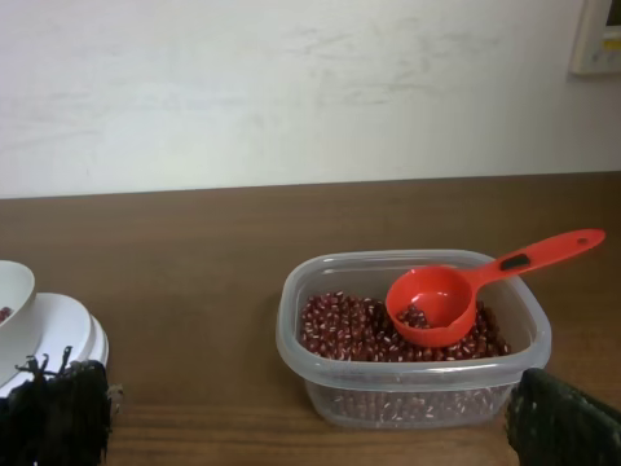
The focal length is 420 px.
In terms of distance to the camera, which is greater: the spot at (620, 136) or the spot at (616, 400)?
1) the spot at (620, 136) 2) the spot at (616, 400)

1

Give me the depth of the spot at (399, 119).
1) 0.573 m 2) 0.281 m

1

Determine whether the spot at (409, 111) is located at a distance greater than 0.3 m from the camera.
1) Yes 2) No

1

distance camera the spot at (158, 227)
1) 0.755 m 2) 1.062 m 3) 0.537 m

3

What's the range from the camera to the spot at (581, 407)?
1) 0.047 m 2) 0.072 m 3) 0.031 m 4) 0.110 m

2

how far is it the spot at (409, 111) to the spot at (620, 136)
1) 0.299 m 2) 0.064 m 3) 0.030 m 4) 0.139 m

1

